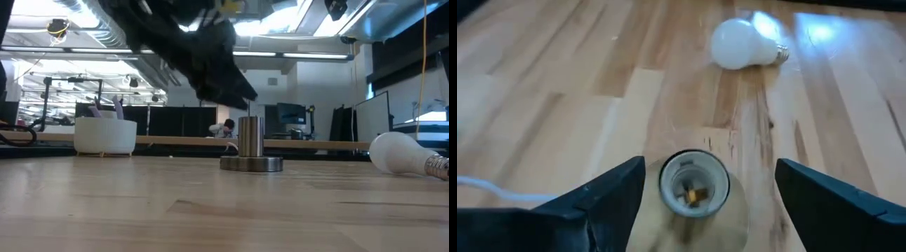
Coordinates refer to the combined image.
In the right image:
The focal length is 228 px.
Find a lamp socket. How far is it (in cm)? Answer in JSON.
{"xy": [693, 183], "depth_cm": 13.1}
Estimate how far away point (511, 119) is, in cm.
23.9
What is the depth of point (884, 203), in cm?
6.3
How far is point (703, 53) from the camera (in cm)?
31.5
